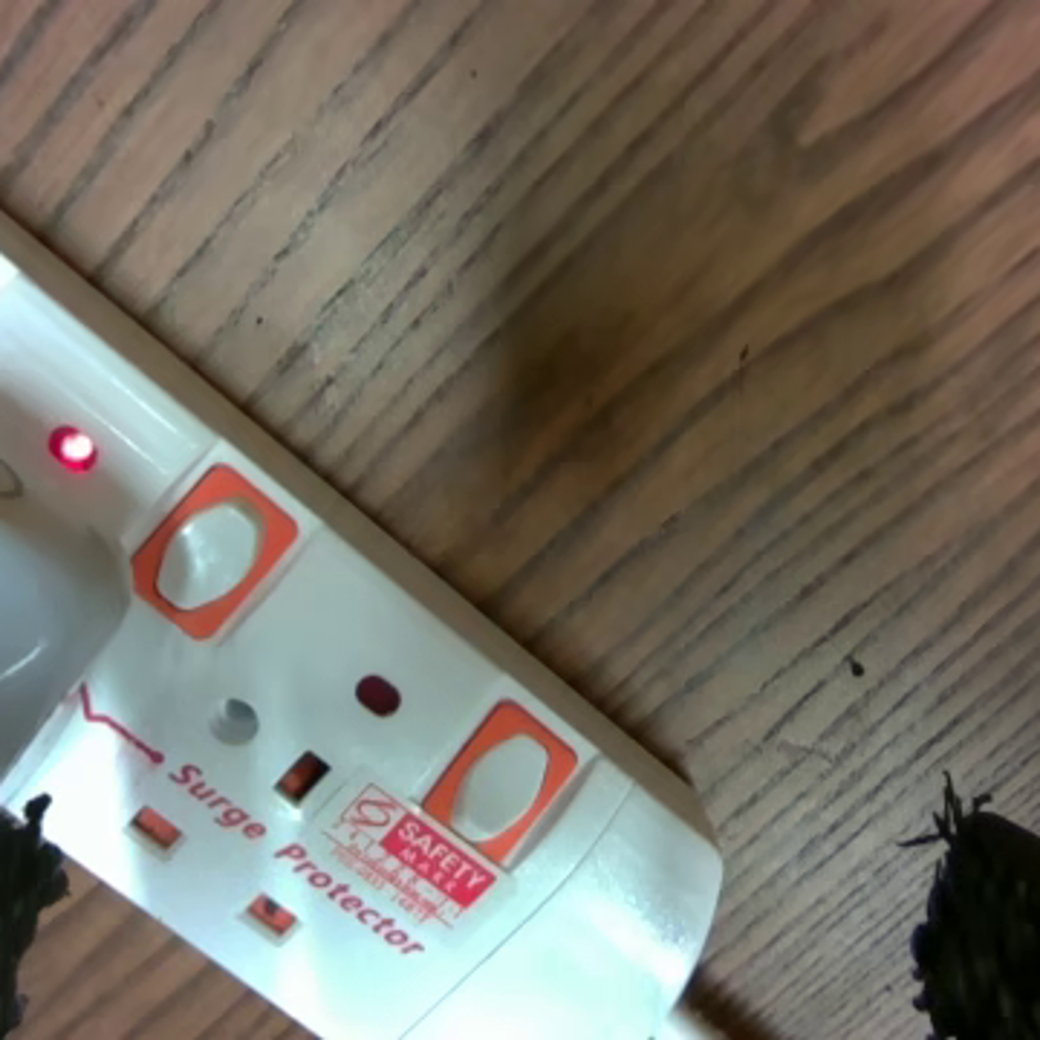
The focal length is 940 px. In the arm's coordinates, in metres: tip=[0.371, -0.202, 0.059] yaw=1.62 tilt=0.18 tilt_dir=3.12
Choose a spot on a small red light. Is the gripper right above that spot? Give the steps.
Small red light: pixel (73, 446)
Going straight down, the gripper lands at: (487, 670)
Error right in the image: about -0.057 m
Error up in the image: about 0.034 m
Image right, in the arm's axes = (cos(yaw), sin(yaw)) = (cos(1.62), sin(1.62)) = (-0.049, 0.999)
Image up, in the arm's axes = (-sin(yaw), cos(yaw)) = (-0.999, -0.049)
Move = error right * image right + error up * image up = -0.057 * (-0.049, 0.999) + 0.034 * (-0.999, -0.049) = (-0.031, -0.059) m
Target = tip + move = (0.371, -0.202) + (-0.031, -0.059) = (0.340, -0.261) m
Distance to move = sqrt((-0.031)^2 + (-0.059)^2) = 0.067 m
Lined up (within 0.02 m)? 0.067 >= 0.02, so no
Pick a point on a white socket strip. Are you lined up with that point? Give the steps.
White socket strip: pixel (336, 781)
Going straight down, the gripper lands at: (487, 670)
Error right in the image: about -0.023 m
Error up in the image: about -0.016 m
Image right, in the arm's axes = (cos(yaw), sin(yaw)) = (cos(1.62), sin(1.62)) = (-0.049, 0.999)
Image up, in the arm's axes = (-sin(yaw), cos(yaw)) = (-0.999, -0.049)
Move = error right * image right + error up * image up = -0.023 * (-0.049, 0.999) + (-0.016) * (-0.999, -0.049) = (0.017, -0.022) m
Target = tip + move = (0.371, -0.202) + (0.017, -0.022) = (0.388, -0.224) m
Distance to move = sqrt(0.017^2 + (-0.022)^2) = 0.028 m
Lined up (within 0.02 m)? 0.028 >= 0.02, so no
